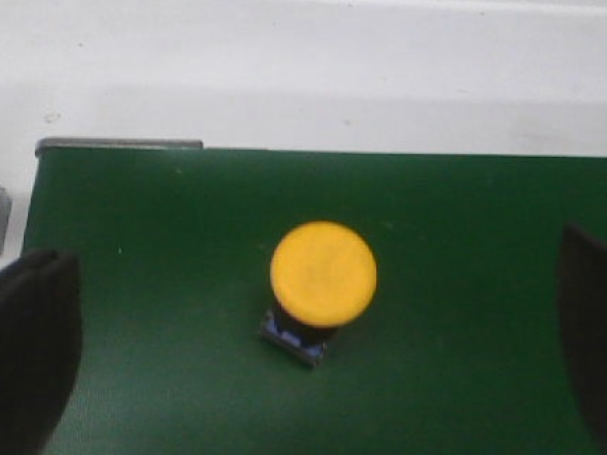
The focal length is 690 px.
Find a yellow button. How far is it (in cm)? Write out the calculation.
Position in the image: (323, 272)
Edge pixels: (323, 221), (323, 326)
Apparent size = 326 - 221 = 105 px
Physical size ≈ 3.8 cm
Distance from the camera = focal length × physical size / apparent size = 690 × 3.8 / 105 = 25.0 cm
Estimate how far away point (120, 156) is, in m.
0.337
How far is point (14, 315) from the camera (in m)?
0.088
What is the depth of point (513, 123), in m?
0.453
